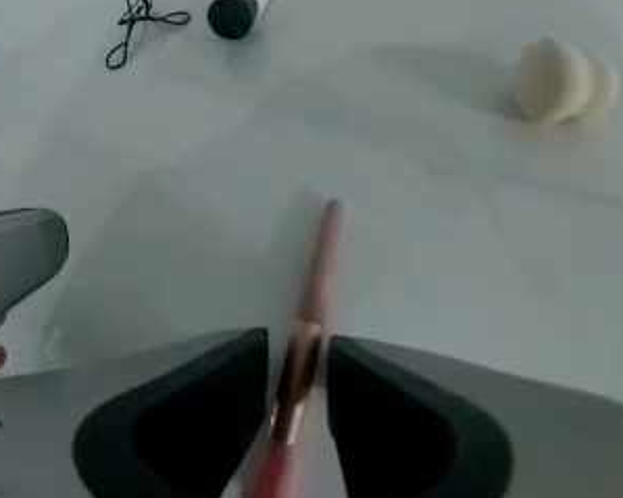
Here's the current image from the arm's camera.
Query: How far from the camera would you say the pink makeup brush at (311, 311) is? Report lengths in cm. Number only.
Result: 11.5
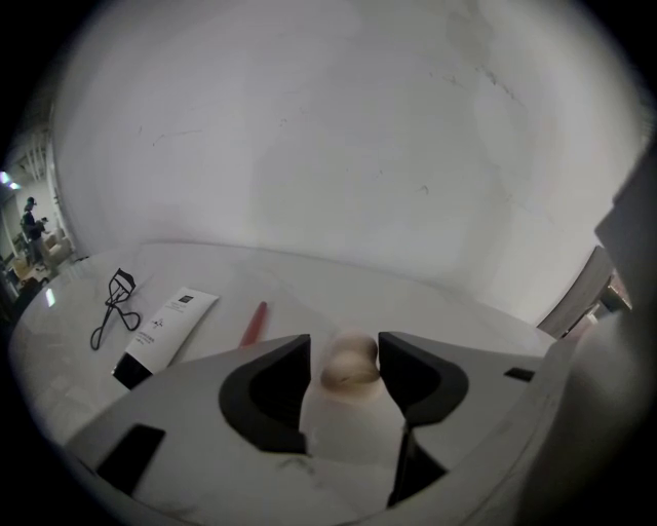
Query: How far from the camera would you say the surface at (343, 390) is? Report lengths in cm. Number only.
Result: 7.5
